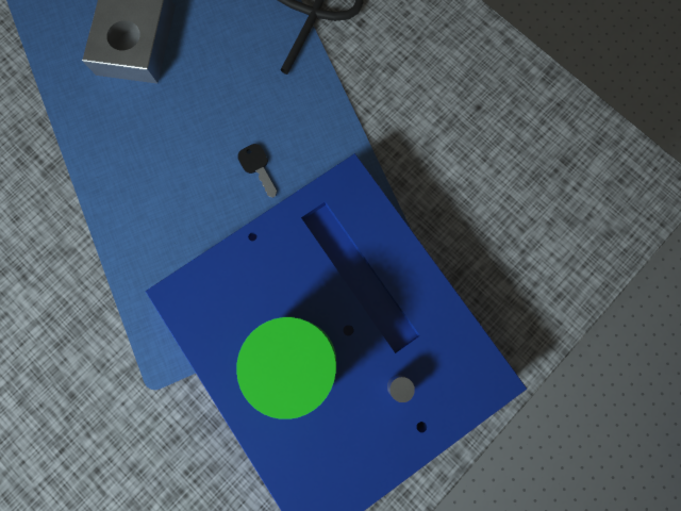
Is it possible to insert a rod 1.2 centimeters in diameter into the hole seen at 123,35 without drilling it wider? Yep.
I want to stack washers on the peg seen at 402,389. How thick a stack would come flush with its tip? 1.6 centimeters.
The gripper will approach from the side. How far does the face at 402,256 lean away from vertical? 90 deg.
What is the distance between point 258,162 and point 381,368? 17.6 centimeters.
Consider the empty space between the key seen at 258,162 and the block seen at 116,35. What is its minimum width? 8.7 centimeters.
